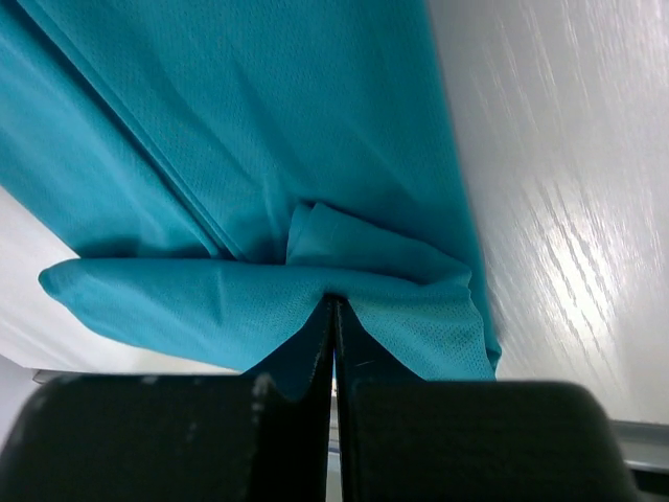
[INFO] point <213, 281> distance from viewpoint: 0.172 m.
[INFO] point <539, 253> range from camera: 0.129 m.
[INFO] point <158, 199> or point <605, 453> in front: Point <605, 453>.
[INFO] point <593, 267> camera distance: 0.125 m.
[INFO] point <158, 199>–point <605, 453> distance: 0.159 m.
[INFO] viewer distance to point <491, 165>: 0.112 m.
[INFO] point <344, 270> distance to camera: 0.144 m.
